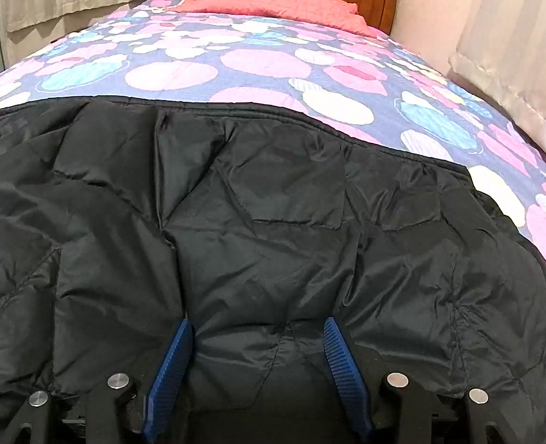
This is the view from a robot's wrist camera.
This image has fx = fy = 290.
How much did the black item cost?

Can't tell from the photo

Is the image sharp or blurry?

Fairly sharp overall

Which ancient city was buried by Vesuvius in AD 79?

Pompeii was buried when Mount Vesuvius erupted in AD 79.

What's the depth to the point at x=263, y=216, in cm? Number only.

14.7

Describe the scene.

A black, quilted, puffy item that looks like a jacket is spread out across a bed. Under it is a bluish-purple cover with pink, white and light blue spots, and something coral-red lies at the far end. Two blue-tipped gripper fingers reach in from the bottom edge.

